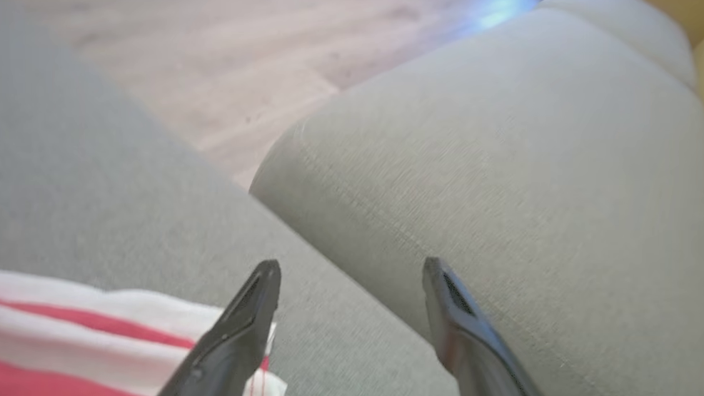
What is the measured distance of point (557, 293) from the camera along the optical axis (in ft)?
1.029

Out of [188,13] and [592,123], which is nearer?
[592,123]

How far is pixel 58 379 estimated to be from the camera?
0.131m

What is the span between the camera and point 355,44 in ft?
4.678

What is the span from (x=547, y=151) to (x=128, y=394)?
19.41 inches

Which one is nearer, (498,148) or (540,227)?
(540,227)

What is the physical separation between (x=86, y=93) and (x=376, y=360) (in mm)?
313

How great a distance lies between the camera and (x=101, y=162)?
0.245 meters

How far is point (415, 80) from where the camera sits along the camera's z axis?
1.739 feet

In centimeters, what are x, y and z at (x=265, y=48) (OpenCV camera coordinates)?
(-28.4, -48.6, 120.8)

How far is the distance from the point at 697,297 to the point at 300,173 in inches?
17.95

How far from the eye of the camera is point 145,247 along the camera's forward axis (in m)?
0.207

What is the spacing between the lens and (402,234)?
1.096 ft

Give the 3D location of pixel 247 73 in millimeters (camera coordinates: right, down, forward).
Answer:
(-303, -357, 1061)

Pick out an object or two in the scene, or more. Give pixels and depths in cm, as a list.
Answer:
- wood floor (208, 43): 111.9 cm

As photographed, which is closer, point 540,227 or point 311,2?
point 540,227

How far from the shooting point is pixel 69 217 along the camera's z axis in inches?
8.00

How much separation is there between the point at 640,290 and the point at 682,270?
0.100 m
